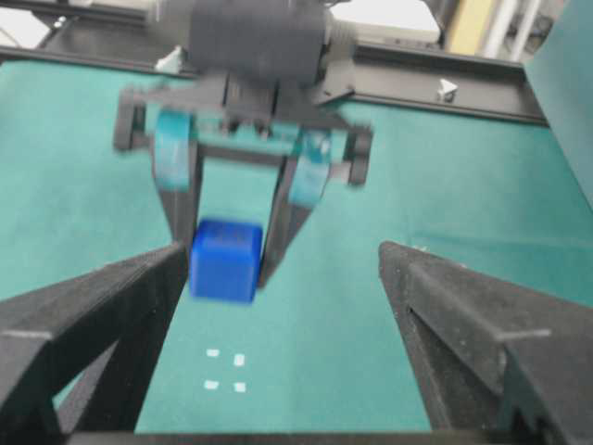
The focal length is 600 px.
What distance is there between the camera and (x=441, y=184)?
2.130 feet

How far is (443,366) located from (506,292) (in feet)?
0.08

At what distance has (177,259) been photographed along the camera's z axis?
146 mm

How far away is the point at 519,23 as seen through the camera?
1.84 meters

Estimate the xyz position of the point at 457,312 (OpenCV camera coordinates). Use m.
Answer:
(0.028, 0.014, 0.104)

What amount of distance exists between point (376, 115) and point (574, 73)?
241mm

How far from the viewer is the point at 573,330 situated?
89 millimetres

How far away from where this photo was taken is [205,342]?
0.45 m

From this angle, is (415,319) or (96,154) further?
(96,154)

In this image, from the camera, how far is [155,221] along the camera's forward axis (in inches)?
21.11

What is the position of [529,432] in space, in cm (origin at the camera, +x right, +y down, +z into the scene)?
(3.2, 2.7, 8.1)

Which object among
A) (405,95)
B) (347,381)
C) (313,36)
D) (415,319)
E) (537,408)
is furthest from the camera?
(405,95)

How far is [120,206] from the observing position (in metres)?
0.54

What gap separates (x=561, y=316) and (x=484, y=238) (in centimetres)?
51.7

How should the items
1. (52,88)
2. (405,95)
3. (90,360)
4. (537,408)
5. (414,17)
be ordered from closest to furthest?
(537,408)
(90,360)
(52,88)
(405,95)
(414,17)

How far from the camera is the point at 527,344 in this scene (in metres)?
0.09

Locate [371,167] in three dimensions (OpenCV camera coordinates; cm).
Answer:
(8.4, -6.9, 65.0)

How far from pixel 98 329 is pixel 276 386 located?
34.3 cm

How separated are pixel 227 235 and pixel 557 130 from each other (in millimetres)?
587

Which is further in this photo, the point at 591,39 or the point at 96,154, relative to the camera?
the point at 591,39

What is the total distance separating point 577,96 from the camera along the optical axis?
0.71m

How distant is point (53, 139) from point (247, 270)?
1.330 feet

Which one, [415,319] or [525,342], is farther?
[415,319]
